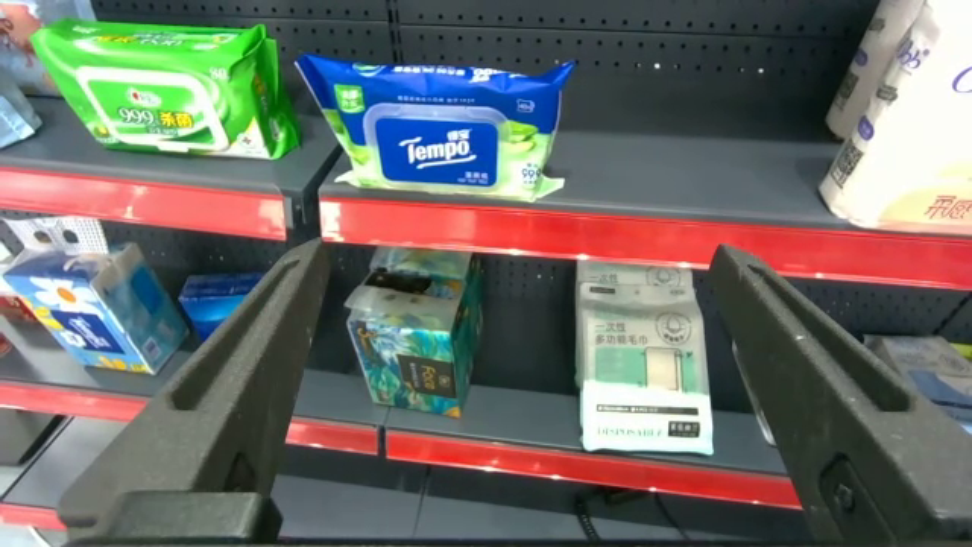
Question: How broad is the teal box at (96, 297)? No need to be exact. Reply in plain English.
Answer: I'd say 8 inches.

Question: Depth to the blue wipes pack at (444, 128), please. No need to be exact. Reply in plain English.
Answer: 15 inches.

